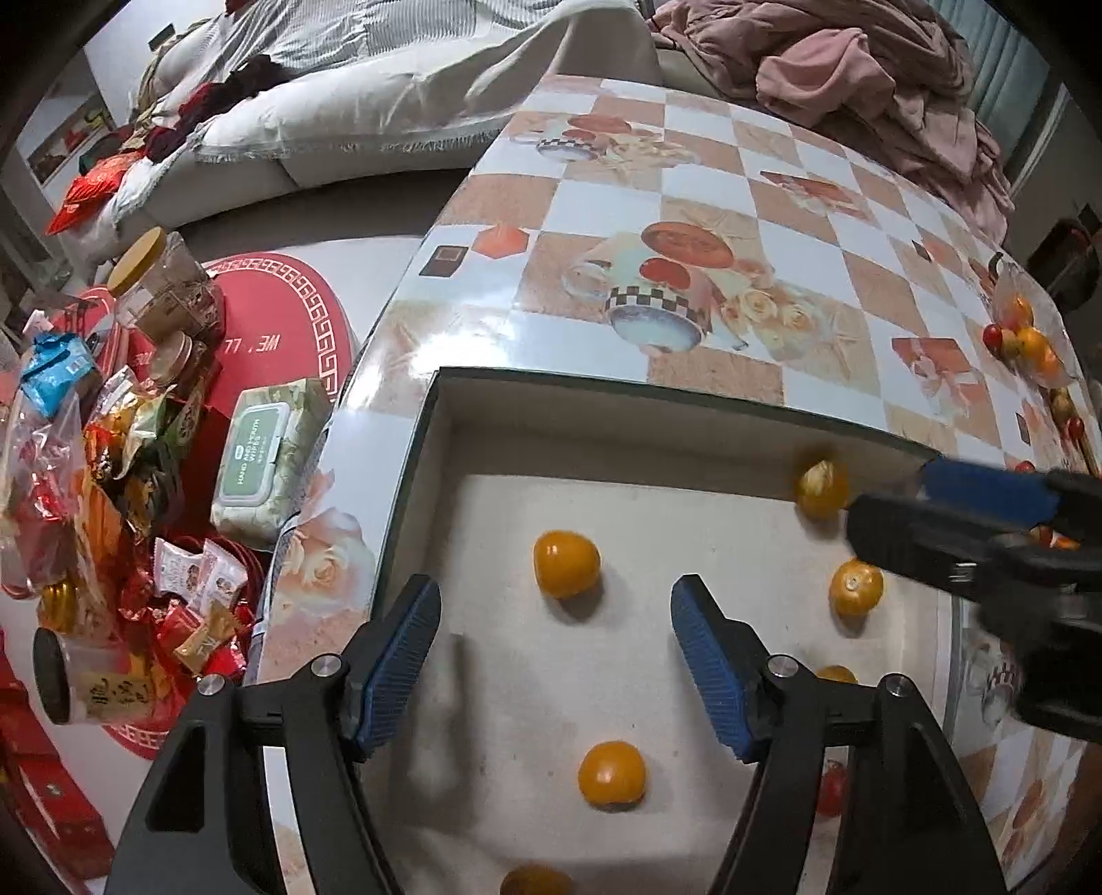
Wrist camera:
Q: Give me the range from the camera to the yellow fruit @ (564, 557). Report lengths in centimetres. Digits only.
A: 12.9
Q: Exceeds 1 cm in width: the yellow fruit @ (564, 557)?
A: yes
